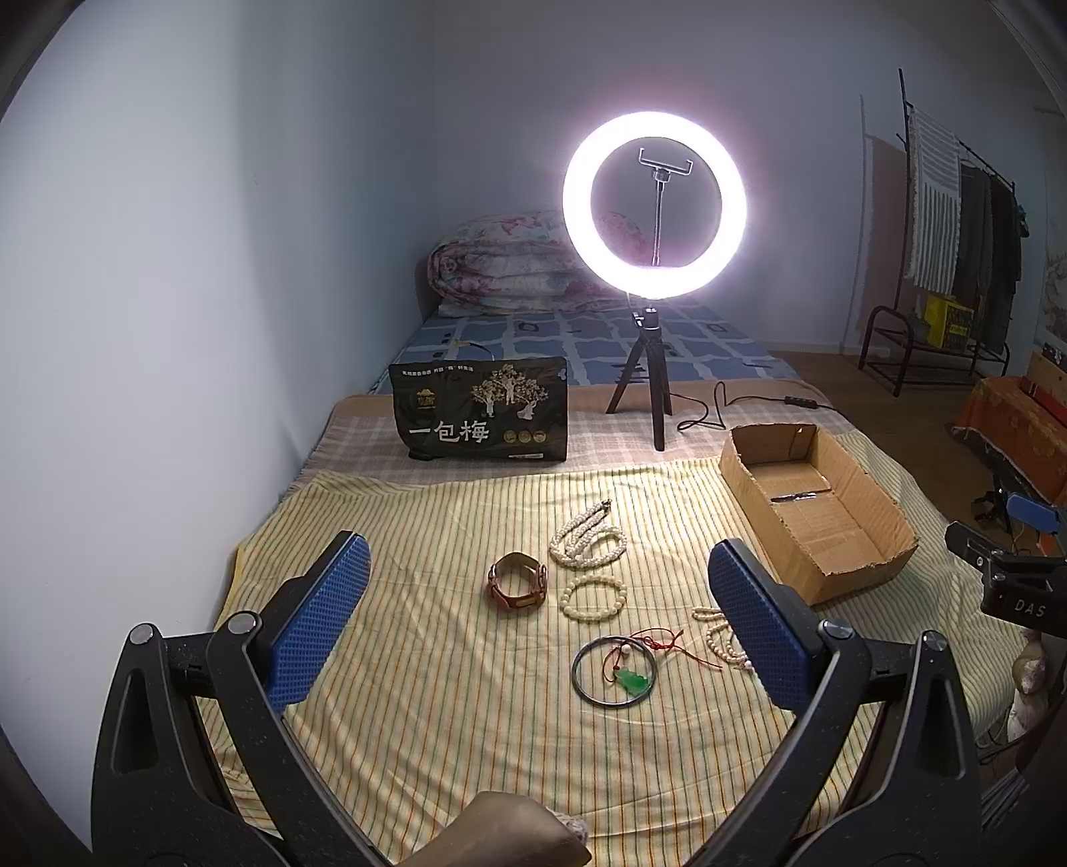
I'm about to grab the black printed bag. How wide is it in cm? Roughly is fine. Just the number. 13
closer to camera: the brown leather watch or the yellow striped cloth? yellow striped cloth
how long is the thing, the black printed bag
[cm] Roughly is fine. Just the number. 24
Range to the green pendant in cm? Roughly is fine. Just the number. 28
